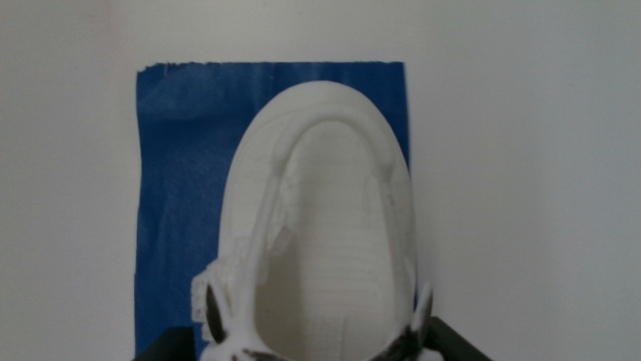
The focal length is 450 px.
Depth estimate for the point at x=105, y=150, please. Roughly 177 millimetres
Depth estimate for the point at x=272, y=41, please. Roughly 177 millimetres
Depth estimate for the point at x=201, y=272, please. Roughly 175 millimetres
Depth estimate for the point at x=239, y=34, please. Roughly 177 millimetres
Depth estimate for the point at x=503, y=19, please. Roughly 180 millimetres
